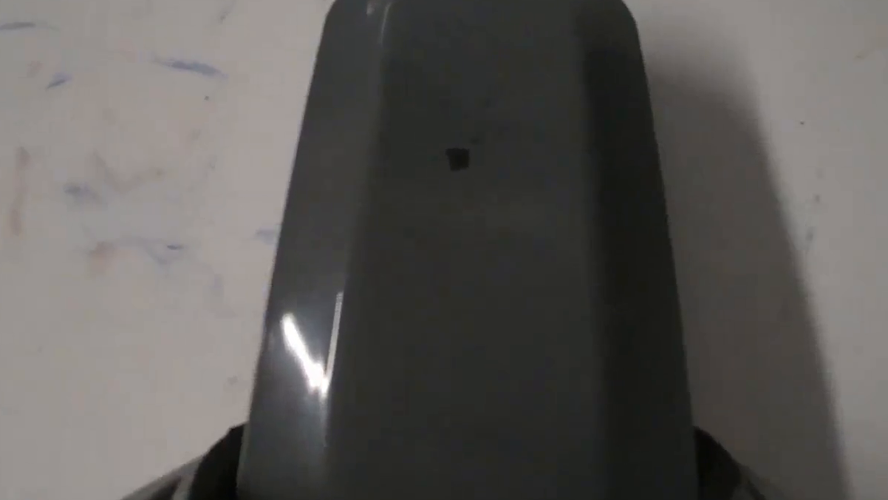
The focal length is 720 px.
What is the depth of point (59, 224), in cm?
13.8
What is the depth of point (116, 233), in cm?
13.7
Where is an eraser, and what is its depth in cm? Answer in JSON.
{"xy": [462, 311], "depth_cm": 9.6}
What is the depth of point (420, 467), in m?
0.09
